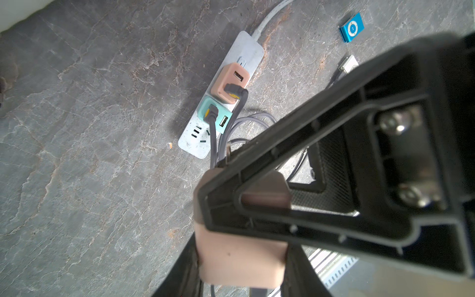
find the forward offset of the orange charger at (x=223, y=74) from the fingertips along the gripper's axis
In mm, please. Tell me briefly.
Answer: The orange charger at (x=223, y=74): 141 millimetres.
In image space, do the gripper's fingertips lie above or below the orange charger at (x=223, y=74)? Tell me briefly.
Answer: The gripper's fingertips appear below the orange charger at (x=223, y=74) in the shot.
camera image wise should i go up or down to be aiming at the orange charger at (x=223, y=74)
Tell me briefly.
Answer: Should be up.
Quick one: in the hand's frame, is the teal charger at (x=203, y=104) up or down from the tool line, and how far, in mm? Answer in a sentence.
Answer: The TCP, moving up or down in the gripper frame to center on the teal charger at (x=203, y=104), needs to go 38 millimetres up.
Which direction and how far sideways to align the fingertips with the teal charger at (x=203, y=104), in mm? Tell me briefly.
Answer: Just about 43 millimetres to the left.
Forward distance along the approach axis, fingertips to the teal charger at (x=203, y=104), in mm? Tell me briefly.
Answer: Looks like 133 millimetres.
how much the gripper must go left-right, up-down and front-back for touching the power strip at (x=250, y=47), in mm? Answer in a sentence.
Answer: The move is 15 millimetres to the right, 95 millimetres up and 200 millimetres forward.
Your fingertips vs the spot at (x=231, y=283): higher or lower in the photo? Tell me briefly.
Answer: In the photo, the fingertips appear higher than the spot at (x=231, y=283).
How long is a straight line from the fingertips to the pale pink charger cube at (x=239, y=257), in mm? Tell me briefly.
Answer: About 22 millimetres from the pale pink charger cube at (x=239, y=257).
